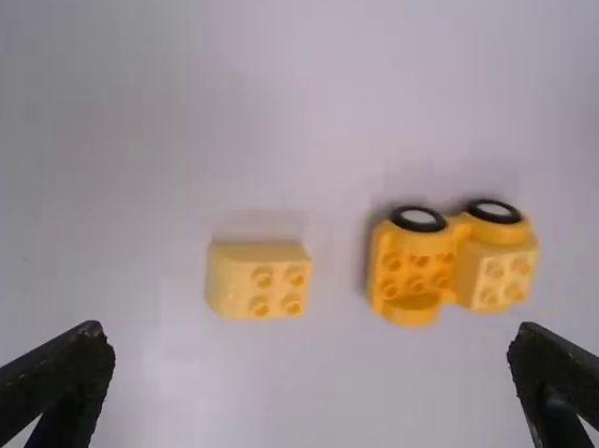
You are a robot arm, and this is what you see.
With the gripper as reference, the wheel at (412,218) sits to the right.
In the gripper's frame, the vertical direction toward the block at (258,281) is down.
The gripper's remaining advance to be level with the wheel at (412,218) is 117 millimetres.
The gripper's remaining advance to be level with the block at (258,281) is 88 millimetres.
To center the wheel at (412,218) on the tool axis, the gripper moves 54 millimetres to the right and 32 millimetres down.
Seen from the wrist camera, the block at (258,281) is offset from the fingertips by 23 millimetres to the left.
